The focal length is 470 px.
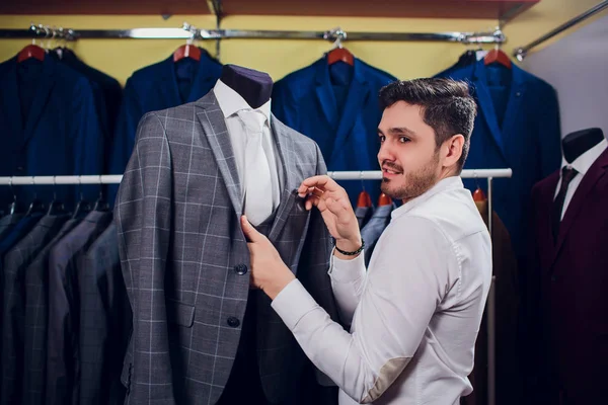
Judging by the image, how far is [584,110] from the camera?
2078 millimetres

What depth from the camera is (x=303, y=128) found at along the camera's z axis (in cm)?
212

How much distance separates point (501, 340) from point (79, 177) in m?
1.64

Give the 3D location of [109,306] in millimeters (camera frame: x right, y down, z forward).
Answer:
(-603, 323, 1471)

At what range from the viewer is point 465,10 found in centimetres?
231

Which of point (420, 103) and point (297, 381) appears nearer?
point (420, 103)

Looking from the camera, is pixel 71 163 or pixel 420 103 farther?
pixel 71 163

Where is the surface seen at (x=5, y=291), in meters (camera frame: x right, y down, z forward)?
(-0.93, 0.28, 1.47)

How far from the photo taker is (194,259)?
1135mm

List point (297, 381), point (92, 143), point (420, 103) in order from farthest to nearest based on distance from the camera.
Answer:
1. point (92, 143)
2. point (297, 381)
3. point (420, 103)

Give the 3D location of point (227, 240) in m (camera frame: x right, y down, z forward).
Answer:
(-0.18, 0.09, 1.13)

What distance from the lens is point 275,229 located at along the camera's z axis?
1.21m

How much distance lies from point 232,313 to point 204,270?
0.12 metres

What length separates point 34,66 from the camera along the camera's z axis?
2.09 m

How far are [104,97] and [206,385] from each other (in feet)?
4.93

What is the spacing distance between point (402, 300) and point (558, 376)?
1.35 metres

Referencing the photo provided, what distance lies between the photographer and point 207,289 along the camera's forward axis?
1.12 m

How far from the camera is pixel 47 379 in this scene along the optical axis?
1408mm

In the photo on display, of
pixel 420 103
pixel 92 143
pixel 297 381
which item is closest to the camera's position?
pixel 420 103

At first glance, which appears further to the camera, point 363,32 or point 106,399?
point 363,32

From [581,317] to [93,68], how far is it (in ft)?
7.62

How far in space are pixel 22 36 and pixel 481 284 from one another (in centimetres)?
222

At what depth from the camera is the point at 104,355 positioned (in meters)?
1.42
